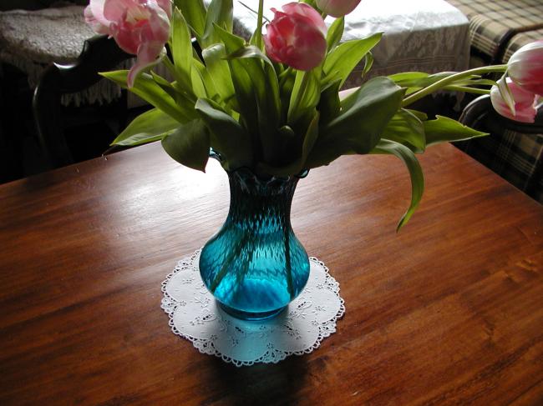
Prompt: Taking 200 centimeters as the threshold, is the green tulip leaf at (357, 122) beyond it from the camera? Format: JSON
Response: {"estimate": false}

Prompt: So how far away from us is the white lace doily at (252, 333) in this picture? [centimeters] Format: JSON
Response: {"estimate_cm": 125.7}

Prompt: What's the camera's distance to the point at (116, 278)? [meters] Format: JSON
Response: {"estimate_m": 1.309}

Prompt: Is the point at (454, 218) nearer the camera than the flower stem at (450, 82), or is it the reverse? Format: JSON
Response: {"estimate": "flower stem at (450, 82)"}

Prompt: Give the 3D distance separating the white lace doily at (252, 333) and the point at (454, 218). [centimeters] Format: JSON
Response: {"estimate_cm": 45.1}

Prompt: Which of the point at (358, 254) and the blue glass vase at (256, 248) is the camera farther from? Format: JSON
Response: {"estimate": "point at (358, 254)"}

